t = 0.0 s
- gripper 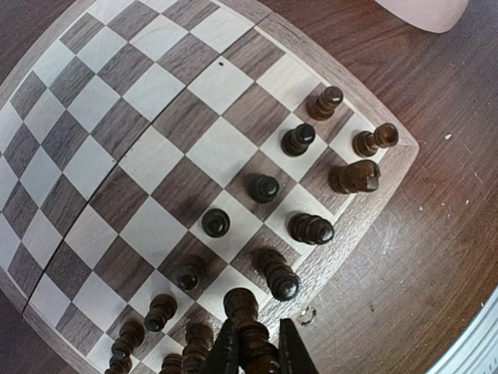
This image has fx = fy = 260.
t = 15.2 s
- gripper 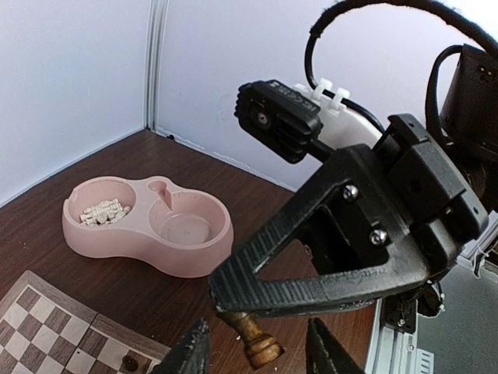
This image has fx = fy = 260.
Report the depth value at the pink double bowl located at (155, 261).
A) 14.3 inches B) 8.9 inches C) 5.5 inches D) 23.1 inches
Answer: A) 14.3 inches
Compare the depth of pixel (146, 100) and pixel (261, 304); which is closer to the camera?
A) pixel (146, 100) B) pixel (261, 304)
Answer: B) pixel (261, 304)
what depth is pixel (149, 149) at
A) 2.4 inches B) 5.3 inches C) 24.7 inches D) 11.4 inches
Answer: C) 24.7 inches
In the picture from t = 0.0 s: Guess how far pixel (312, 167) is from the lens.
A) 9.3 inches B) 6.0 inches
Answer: B) 6.0 inches
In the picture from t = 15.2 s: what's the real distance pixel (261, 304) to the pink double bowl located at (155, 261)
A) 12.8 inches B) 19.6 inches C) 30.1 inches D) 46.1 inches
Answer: A) 12.8 inches
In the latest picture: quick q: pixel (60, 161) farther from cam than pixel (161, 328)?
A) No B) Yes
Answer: B) Yes
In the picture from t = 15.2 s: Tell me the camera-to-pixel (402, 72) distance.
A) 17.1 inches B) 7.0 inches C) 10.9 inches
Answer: A) 17.1 inches
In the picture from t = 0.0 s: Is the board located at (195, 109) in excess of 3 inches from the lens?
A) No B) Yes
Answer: B) Yes
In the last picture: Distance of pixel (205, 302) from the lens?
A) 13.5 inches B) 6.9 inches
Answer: A) 13.5 inches
